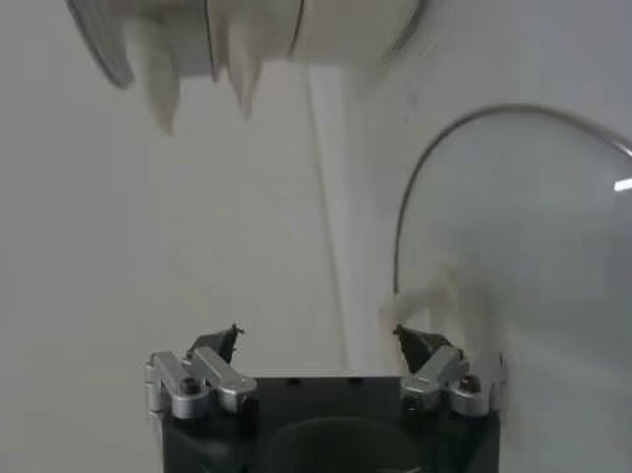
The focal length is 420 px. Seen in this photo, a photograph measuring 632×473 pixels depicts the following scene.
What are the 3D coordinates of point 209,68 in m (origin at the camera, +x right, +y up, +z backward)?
(-0.066, 0.103, -0.256)

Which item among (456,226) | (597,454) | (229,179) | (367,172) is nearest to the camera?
(597,454)

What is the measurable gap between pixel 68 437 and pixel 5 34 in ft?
1.66

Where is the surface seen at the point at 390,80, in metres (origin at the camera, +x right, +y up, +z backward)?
(0.061, 0.129, -0.353)

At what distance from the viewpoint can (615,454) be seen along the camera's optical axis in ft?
0.63

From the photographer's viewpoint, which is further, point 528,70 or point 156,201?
point 156,201

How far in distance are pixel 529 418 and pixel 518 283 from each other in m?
0.08

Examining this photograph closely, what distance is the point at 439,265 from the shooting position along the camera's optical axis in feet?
1.03

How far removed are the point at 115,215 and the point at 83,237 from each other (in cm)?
4.8

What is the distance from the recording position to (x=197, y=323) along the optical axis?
57.2 cm

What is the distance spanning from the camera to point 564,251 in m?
0.20

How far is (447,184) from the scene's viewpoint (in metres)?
0.29

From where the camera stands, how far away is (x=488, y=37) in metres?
0.23

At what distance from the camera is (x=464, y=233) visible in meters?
0.28

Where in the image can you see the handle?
[435, 302]

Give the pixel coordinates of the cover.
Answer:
(551, 271)

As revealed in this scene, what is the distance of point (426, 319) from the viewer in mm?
342

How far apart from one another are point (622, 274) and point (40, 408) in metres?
0.60

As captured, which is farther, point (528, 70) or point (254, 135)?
point (254, 135)
